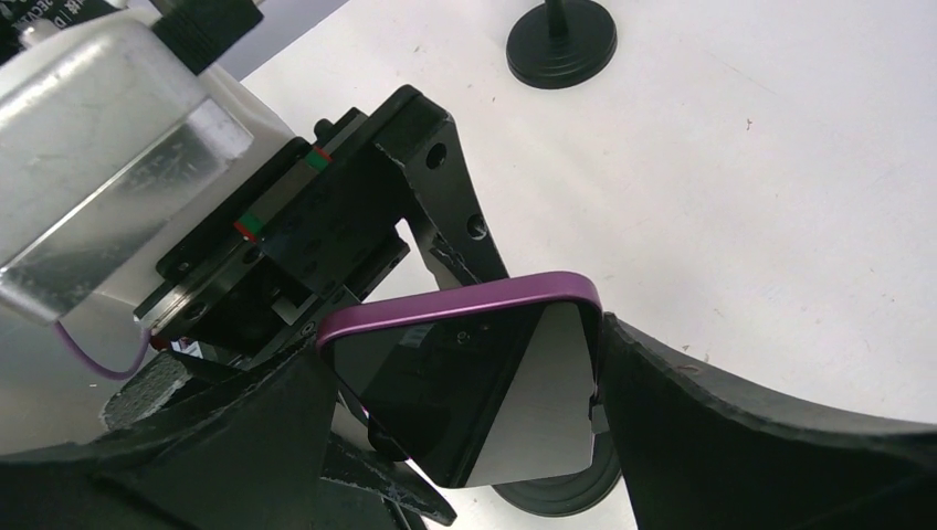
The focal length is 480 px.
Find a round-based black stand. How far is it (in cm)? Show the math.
Position in the image: (564, 35)
Edge pixels: (507, 44), (616, 44)
Size in the image = 616 − 507 = 109 px
Actual size ≈ 11.0 cm
Distance = focal length × actual size ÷ size in the image = 480 × 11.0 ÷ 109 = 48.4 cm
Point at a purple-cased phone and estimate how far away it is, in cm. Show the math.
Position in the image: (557, 286)
Edge pixels: (320, 325), (595, 289)
Size in the image = √((595 − 320)² + (325 − 289)²) = 277 px
Actual size ≈ 7.2 cm
Distance = focal length × actual size ÷ size in the image = 480 × 7.2 ÷ 277 = 12.5 cm
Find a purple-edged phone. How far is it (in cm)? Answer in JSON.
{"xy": [463, 363], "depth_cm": 13.2}
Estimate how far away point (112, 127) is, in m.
0.07
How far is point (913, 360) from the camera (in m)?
0.31
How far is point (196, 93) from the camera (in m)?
0.07
